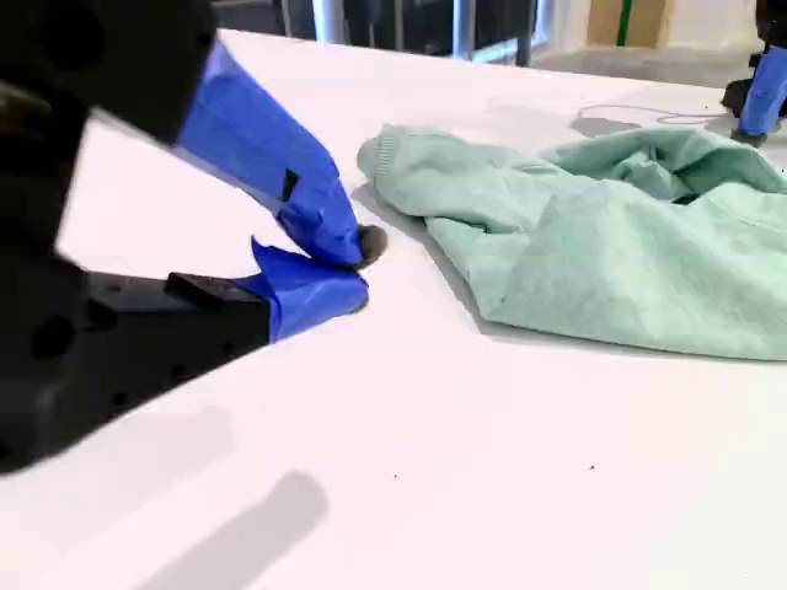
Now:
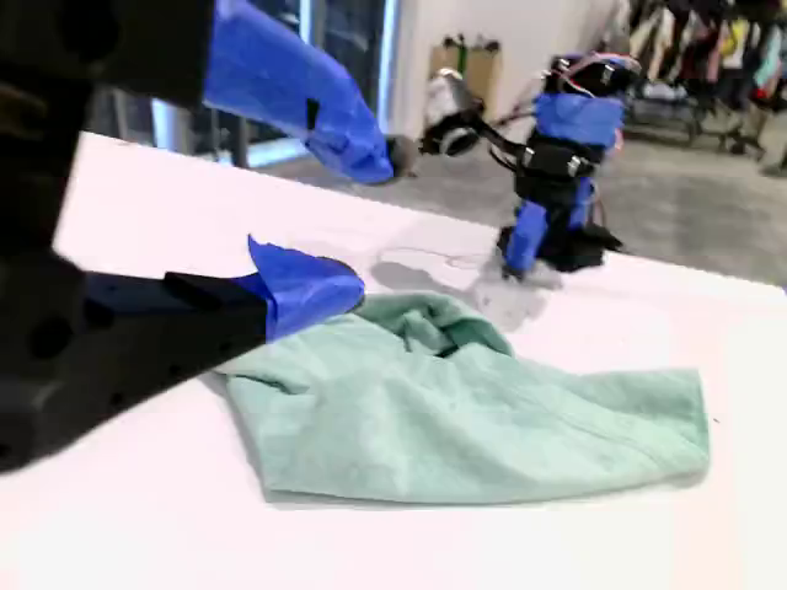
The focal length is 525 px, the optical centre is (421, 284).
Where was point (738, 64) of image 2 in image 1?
out of view
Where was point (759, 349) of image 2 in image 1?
out of view
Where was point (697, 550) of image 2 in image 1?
out of view
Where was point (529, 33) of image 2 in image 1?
out of view
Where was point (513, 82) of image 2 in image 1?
out of view
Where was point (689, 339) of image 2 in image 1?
out of view
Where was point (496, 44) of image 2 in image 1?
out of view
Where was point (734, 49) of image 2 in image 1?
out of view
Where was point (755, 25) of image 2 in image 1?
out of view
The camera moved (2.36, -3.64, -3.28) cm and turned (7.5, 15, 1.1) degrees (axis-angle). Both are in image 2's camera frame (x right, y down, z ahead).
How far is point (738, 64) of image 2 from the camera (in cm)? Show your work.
Same point in image 1: out of view, so can't triangulate
Depth: about 346.7 cm
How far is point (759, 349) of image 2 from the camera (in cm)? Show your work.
Same point in image 1: out of view, so can't triangulate
Depth: about 36.8 cm
